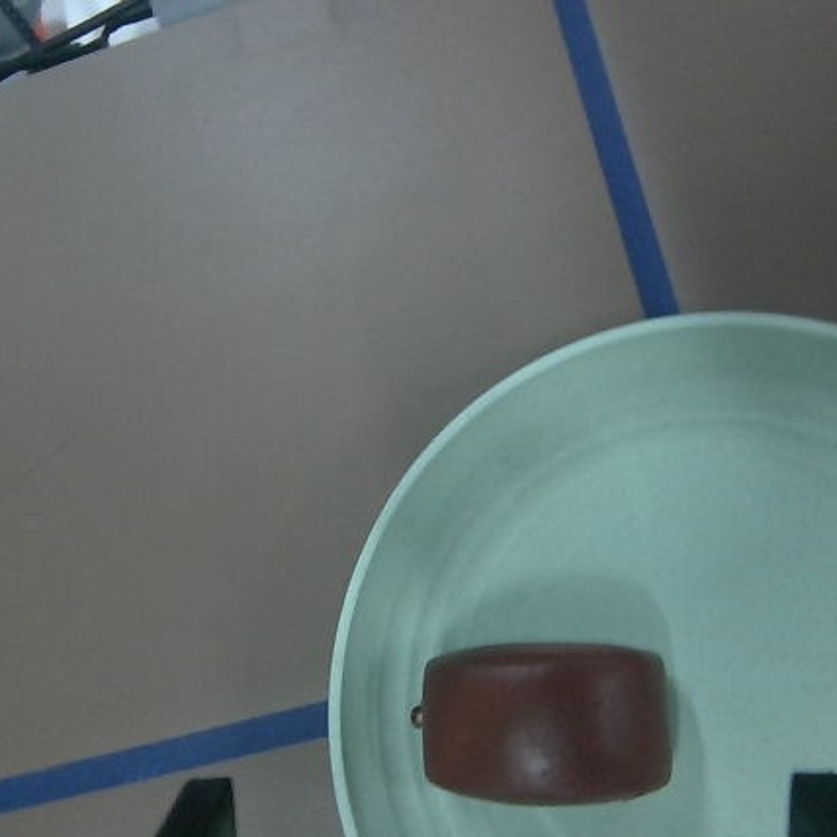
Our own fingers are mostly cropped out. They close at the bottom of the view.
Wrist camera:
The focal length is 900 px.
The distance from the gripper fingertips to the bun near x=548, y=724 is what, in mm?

roughly 54 mm

